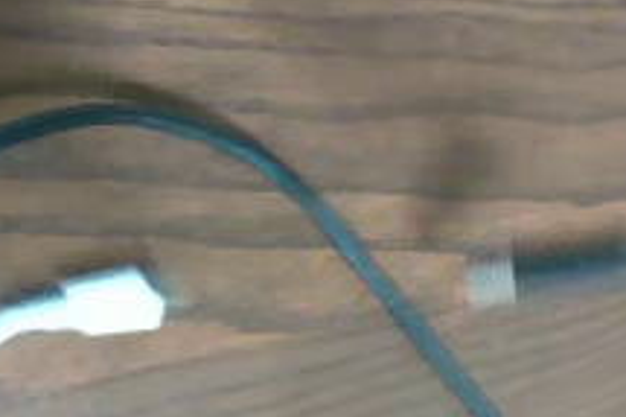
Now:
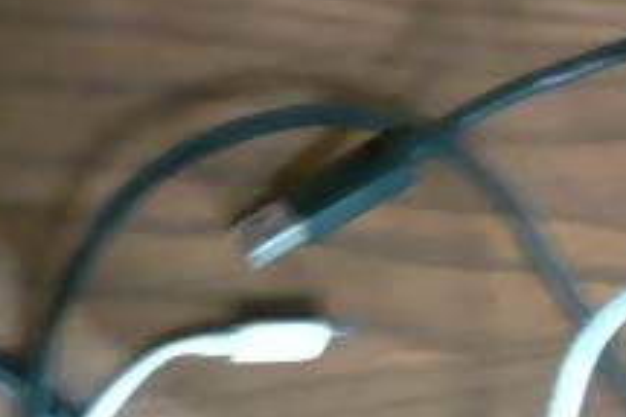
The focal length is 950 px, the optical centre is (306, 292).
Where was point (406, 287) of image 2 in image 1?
[226, 270]
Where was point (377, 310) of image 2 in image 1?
[204, 289]
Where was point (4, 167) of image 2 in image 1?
out of view
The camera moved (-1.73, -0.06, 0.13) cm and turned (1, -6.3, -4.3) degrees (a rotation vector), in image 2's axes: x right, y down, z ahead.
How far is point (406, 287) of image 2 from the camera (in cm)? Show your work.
Same point in image 1: (226, 270)
Lens distortion: small
Corrected for the turn = (226, 270) rotated by (-1, 6.3, 4.3) degrees = (332, 285)
Parallax in x = 332 - 406 = -74 px
Pixels from centre = 332 - 306 = 26 px
Depth = (focal length * move right - pixels from centre * move ahead) / parallax = (950 * (-1.73) - 26 * 0.13) / (-74) = (-1643.5 - 3.38) / (-74) = -1646.88 / (-74) = 22.3 cm
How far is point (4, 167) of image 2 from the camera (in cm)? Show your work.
Same point in image 1: out of view, so can't triangulate
Depth: about 17.7 cm
